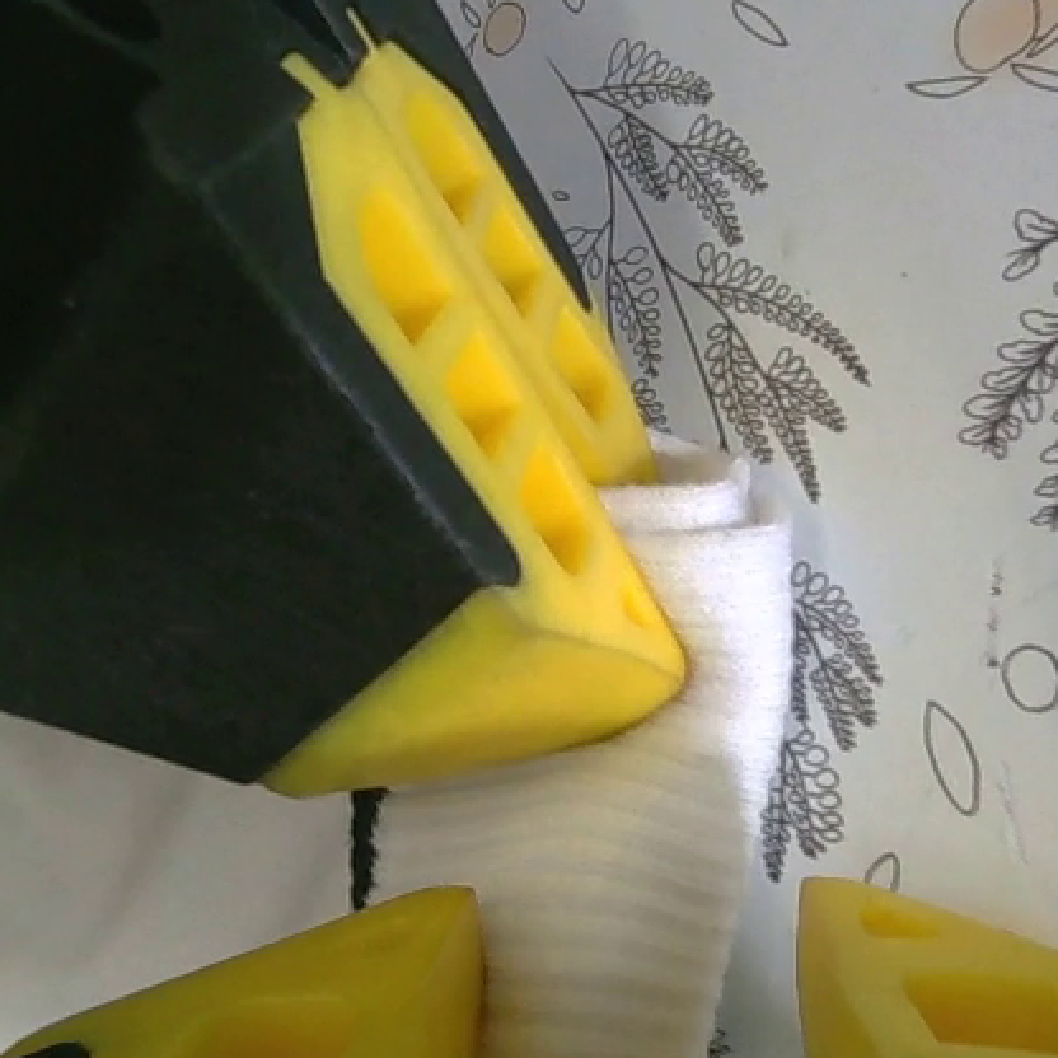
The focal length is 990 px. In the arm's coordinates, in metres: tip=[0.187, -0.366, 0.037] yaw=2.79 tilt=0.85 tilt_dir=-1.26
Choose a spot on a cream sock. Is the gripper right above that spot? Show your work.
Cream sock: at (606, 899)
Spot straight below the gripper: (637, 930)
Offset right in the image: about -0.002 m
Offset up in the image: about 0.002 m
Image right, in the arm's axes = (cos(yaw), sin(yaw)) = (cos(2.79), sin(2.79)) = (-0.939, 0.344)
Image up, in the arm's axes = (-sin(yaw), cos(yaw)) = (-0.344, -0.939)
Move = offset right * image right + offset up * image up = -0.002 * (-0.939, 0.344) + 0.002 * (-0.344, -0.939) = (0.001, -0.003) m
New position = tip + move = (0.187, -0.366) + (0.001, -0.003) = (0.188, -0.369) m
Distance to move = sqrt(0.001^2 + (-0.003)^2) = 0.003 m
Lined up (within 0.02 m)? 0.003 < 0.02, so yes
